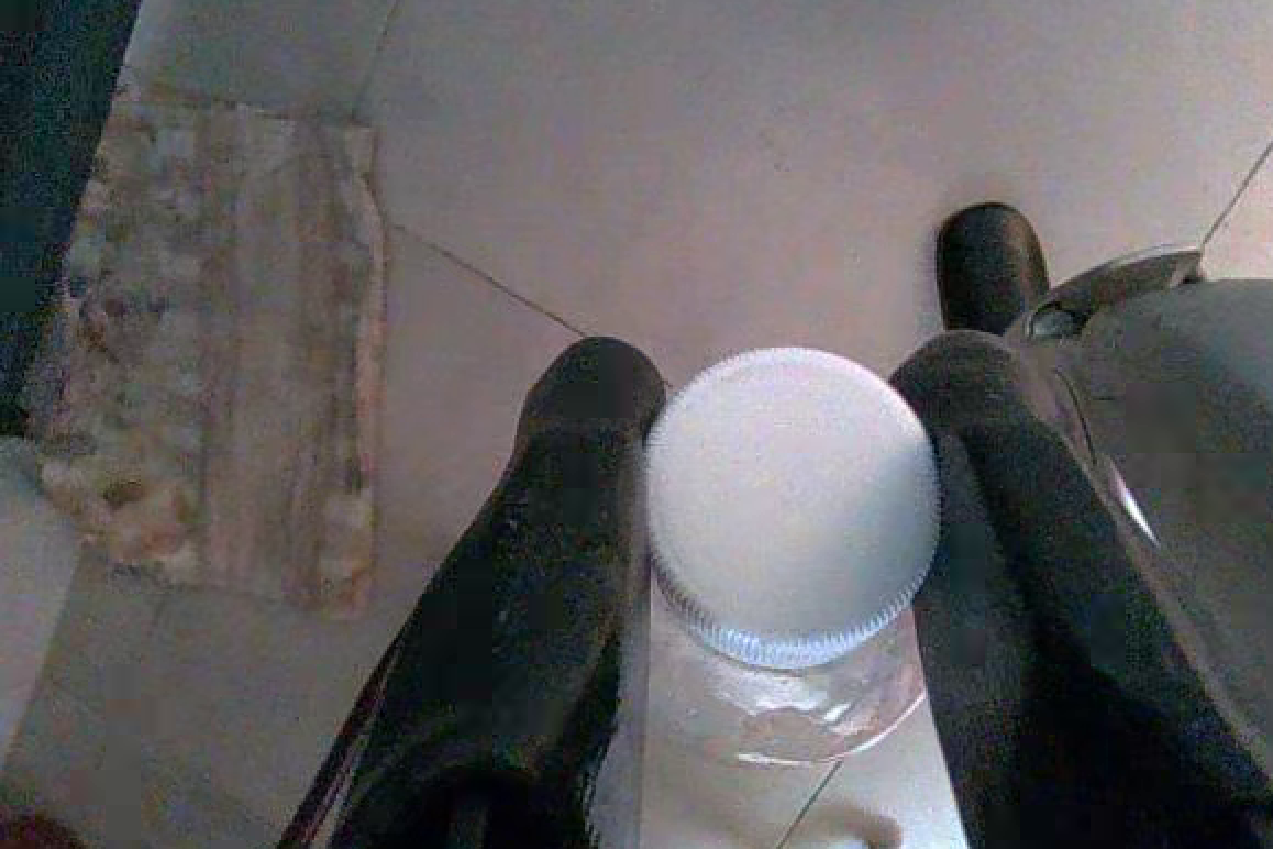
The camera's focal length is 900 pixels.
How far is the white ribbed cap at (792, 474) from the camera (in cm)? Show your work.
Physical size ≈ 2.9 cm
Edge pixels: (792, 348), (792, 667)
Size in the image = 667 - 348 = 319 px
Depth = focal length × physical size / size in the image = 900 × 2.9 / 319 = 8.2 cm
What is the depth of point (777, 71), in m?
0.604
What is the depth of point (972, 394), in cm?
8.6
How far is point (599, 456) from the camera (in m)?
0.076
